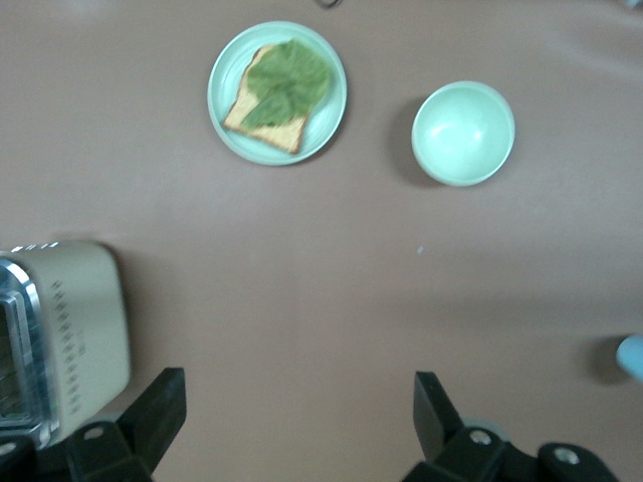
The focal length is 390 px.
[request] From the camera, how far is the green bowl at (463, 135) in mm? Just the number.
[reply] 561
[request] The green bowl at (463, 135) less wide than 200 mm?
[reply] Yes
